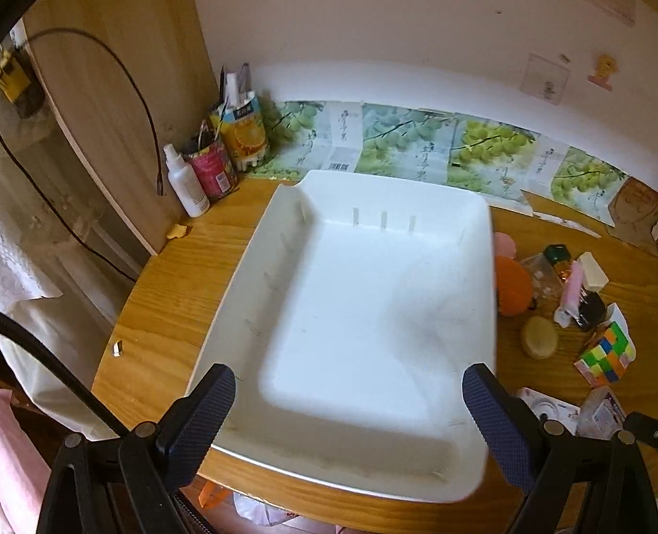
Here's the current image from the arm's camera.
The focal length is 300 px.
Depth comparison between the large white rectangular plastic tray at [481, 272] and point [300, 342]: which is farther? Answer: point [300, 342]
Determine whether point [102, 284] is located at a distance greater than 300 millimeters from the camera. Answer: yes
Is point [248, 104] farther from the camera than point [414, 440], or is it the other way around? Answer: Point [248, 104].
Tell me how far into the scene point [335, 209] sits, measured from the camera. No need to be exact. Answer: Somewhere near 400 millimeters.
